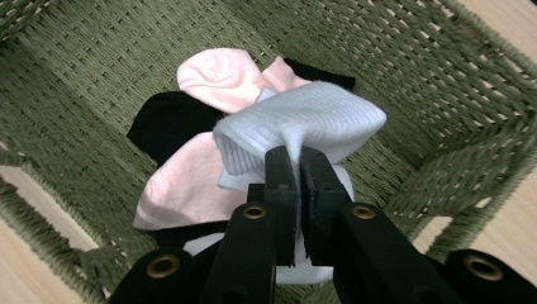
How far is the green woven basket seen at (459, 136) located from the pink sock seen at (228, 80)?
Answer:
21.0 centimeters.
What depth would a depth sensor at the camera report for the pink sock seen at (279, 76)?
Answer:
24.7 centimeters.
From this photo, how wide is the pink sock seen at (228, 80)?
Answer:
7.4 centimeters.
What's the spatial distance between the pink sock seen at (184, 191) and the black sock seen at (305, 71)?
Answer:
15.5 centimeters.
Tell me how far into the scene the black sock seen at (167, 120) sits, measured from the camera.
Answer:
25.3 centimeters.
